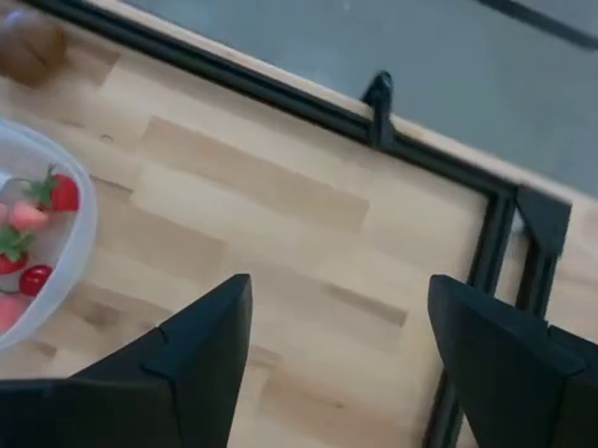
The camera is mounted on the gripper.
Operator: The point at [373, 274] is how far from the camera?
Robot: 14.9 in
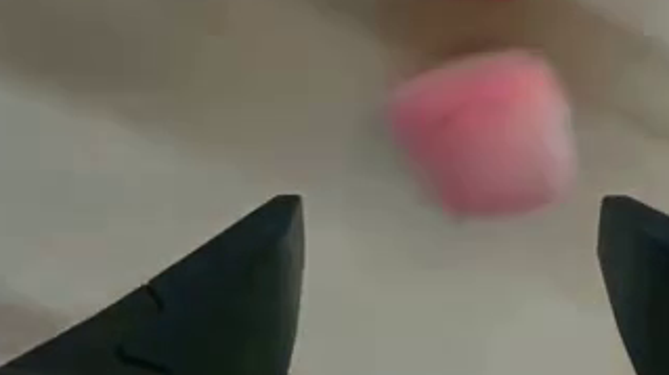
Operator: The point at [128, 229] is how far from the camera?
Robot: 5.4 in
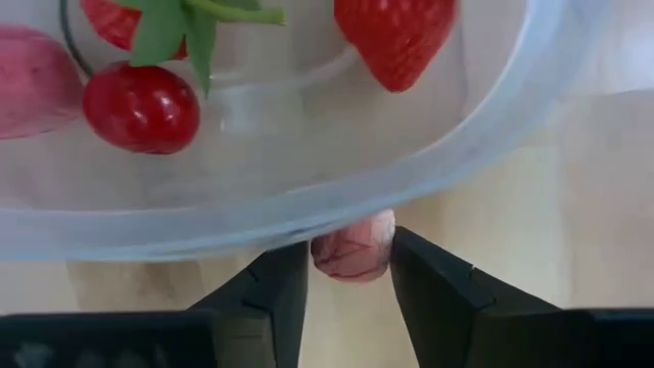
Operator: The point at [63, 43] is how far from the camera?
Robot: 3.6 in
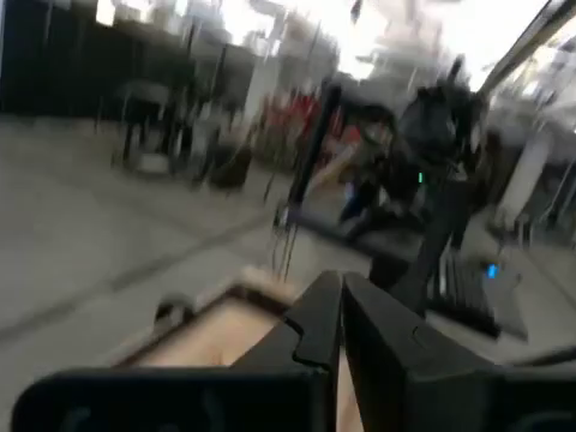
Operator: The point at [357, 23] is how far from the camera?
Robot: 181.7 in
